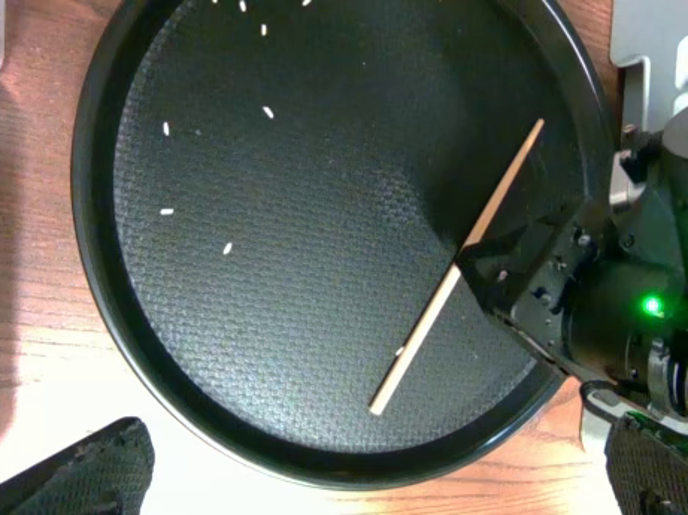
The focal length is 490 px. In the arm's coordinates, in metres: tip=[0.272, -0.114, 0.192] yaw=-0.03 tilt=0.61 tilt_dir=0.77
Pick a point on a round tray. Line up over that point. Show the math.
Round tray: at (303, 132)
Spot straight below the gripper: (226, 317)
Gap right in the image ≈ 0.045 m
Gap up in the image ≈ 0.107 m
Image right, in the arm's axes = (cos(yaw), sin(yaw)) = (cos(-0.03), sin(-0.03)) = (1.000, -0.030)
Image up, in the arm's axes = (-sin(yaw), cos(yaw)) = (0.030, 1.000)
Move = gap right × image right + gap up × image up = 0.045 × (1.000, -0.030) + 0.107 × (0.030, 1.000) = (0.048, 0.106) m
Target = tip + move = (0.272, -0.114) + (0.048, 0.106) = (0.320, -0.008) m
Distance to move = √(0.048² + 0.106²) = 0.116 m
Lined up before the move (within 0.02 m)? 0.116 ≥ 0.02, so no
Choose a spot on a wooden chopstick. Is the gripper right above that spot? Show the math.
Wooden chopstick: at (432, 311)
Spot straight below the gripper: (226, 317)
Gap right in the image ≈ 0.134 m
Gap up in the image ≈ -0.002 m
Image right, in the arm's axes = (cos(yaw), sin(yaw)) = (cos(-0.03), sin(-0.03)) = (1.000, -0.030)
Image up, in the arm's axes = (-sin(yaw), cos(yaw)) = (0.030, 1.000)
Move = gap right × image right + gap up × image up = 0.134 × (1.000, -0.030) + (-0.002) × (0.030, 1.000) = (0.134, -0.006) m
Target = tip + move = (0.272, -0.114) + (0.134, -0.006) = (0.406, -0.120) m
Distance to move = √(0.134² + (-0.006)²) = 0.134 m
Lined up (within 0.02 m)? 0.134 ≥ 0.02, so no
